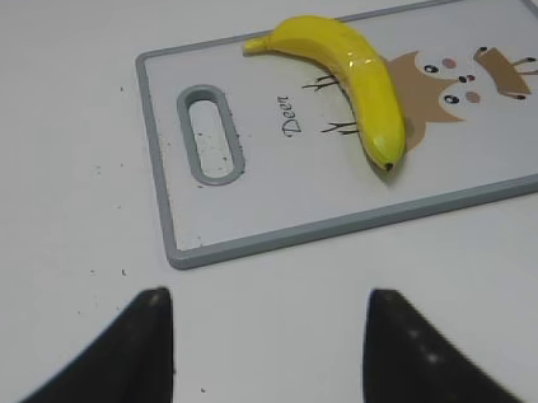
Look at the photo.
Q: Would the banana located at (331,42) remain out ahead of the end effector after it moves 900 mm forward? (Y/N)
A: N.
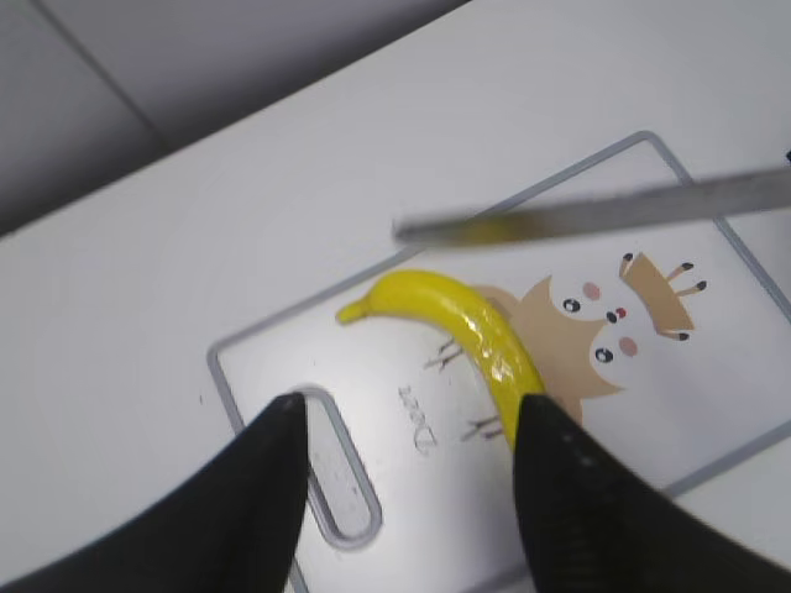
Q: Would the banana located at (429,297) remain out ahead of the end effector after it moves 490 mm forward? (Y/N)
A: N.
